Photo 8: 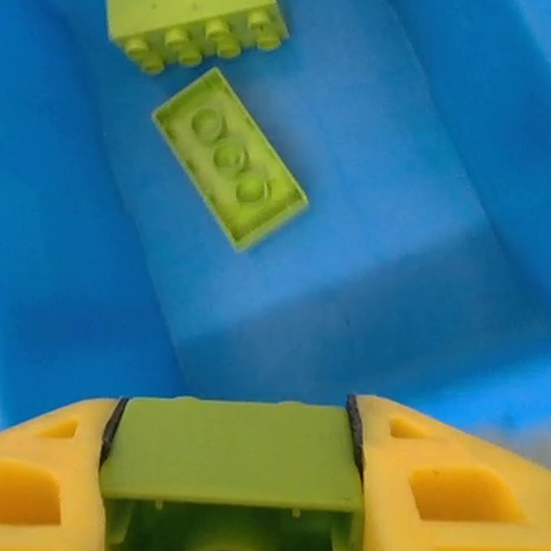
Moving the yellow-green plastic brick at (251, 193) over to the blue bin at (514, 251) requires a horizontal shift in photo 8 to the right.
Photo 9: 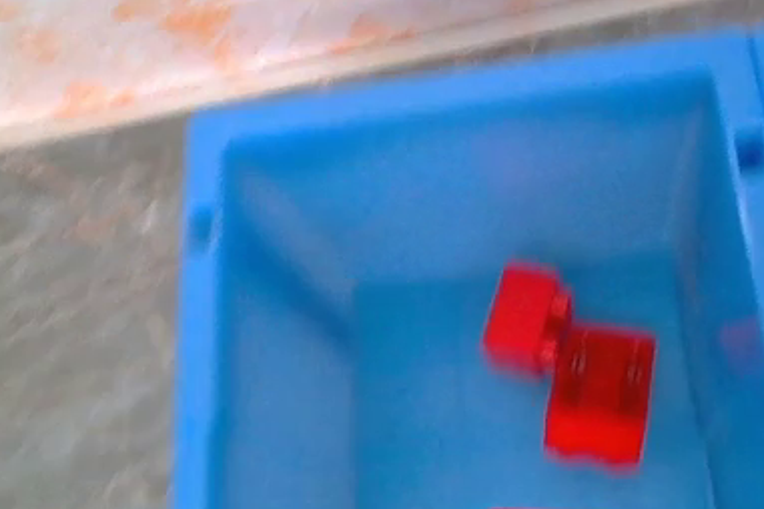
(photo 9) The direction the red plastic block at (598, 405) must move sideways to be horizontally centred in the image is left.
